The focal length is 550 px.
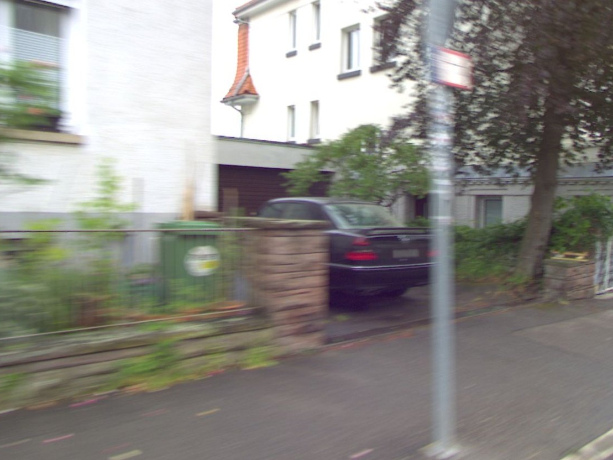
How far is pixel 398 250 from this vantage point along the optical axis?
6.98 metres

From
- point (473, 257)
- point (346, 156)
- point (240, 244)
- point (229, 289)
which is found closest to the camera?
point (240, 244)

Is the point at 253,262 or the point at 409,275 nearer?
the point at 253,262

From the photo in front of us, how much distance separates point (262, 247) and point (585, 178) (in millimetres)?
9840

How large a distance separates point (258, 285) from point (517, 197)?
9.39m

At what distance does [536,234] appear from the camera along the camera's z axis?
29.1 ft

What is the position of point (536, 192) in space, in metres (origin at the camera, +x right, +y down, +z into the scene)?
(3.70, -0.58, 8.81)

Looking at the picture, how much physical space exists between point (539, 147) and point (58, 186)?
291 inches

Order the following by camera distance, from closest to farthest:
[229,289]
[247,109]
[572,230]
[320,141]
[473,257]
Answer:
[229,289]
[572,230]
[473,257]
[320,141]
[247,109]

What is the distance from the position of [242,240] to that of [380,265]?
256cm

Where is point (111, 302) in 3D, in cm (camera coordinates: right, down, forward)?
(-177, 63, 498)

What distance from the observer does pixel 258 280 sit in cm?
497

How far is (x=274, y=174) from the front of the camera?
39.7 feet

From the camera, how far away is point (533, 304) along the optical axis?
7.84 metres

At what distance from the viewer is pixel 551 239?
9.31 m

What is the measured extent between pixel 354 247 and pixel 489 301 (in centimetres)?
241

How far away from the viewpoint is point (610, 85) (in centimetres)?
728

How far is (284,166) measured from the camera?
12265 millimetres

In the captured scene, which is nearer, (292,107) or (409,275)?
(409,275)

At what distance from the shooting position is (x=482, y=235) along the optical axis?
33.4ft

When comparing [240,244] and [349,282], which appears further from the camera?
[349,282]

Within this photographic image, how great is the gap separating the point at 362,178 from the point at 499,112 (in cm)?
325

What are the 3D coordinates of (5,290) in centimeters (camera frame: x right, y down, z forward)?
(-213, 41, 388)
